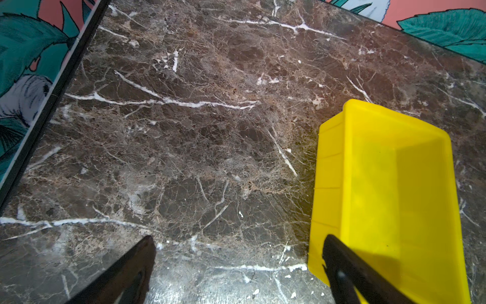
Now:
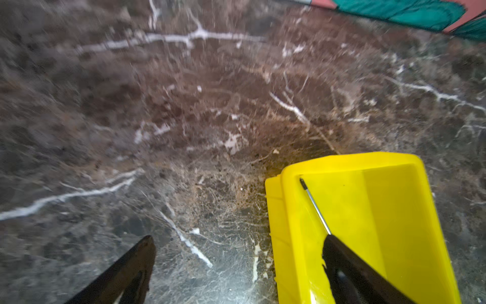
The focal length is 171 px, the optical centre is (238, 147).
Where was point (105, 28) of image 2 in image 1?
[246, 11]
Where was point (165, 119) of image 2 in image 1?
[276, 75]
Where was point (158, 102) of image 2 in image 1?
[273, 63]
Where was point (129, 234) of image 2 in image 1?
[248, 138]
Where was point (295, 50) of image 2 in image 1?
[367, 52]
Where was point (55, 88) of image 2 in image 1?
[215, 39]
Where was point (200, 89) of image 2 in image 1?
[299, 62]
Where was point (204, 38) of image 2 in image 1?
[306, 30]
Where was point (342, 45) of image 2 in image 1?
[405, 56]
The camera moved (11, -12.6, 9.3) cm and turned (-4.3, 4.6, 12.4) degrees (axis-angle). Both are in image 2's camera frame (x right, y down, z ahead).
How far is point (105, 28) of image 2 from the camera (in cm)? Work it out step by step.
Match in image 1: (246, 11)
Lens distortion: small, but non-square pixels can throw off triangulation
Estimated depth: about 22.9 cm
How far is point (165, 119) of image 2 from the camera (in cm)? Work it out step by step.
Match in image 1: (276, 75)
Lens distortion: small, but non-square pixels can throw off triangulation
Estimated depth: about 22.2 cm
